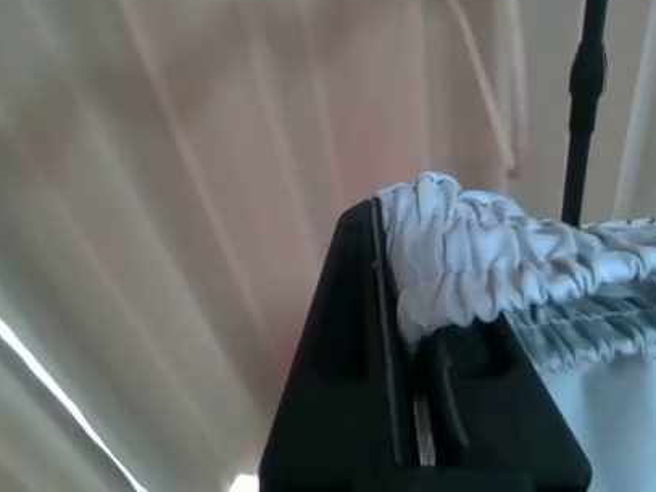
[request] Give me the depth of the spot at column 62, row 408.
A. 72.0 cm B. 36.9 cm
[reply] A.
[request] The spot at column 182, row 25: more than 40 cm from the lens or not?
A. Yes B. No
[reply] A.
[request] Find the depth of the spot at column 105, row 375.
A. 35.1 cm B. 108.8 cm C. 51.1 cm D. 74.6 cm
[reply] D.
[request] Let me know the depth of the spot at column 168, row 283.
A. 109.8 cm B. 72.0 cm
[reply] B.
[request] If I'm looking through this camera, how far away is the spot at column 474, row 49?
A. 78.4 cm B. 227.1 cm C. 133.4 cm
[reply] A.
[request] Under 40 cm from the camera, the spot at column 208, row 337?
A. Yes B. No
[reply] B.
[request] please estimate depth for the spot at column 318, row 171
A. 75.5 cm B. 15.9 cm C. 34.6 cm
[reply] A.
[request] Give me the direct distance from the spot at column 182, row 25 to the spot at column 62, row 408.
A. 185.0 cm B. 121.3 cm C. 79.5 cm D. 52.2 cm
[reply] D.
